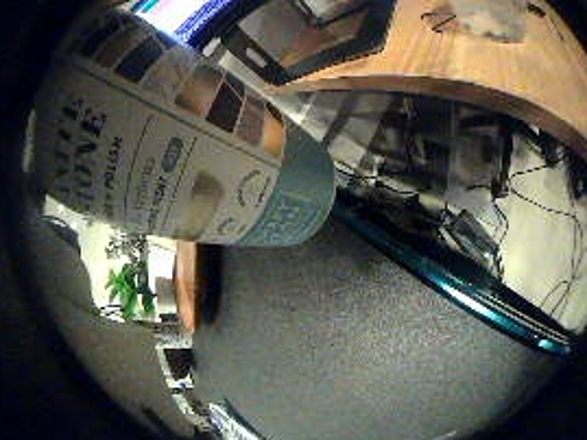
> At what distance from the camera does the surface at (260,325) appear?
16.0 cm.
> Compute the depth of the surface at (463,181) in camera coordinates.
48.2 cm.
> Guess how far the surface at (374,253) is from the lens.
9.1 cm.
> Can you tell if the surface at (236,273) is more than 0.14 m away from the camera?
Yes.
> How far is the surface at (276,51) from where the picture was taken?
31.6 cm.
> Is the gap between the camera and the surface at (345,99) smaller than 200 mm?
No.
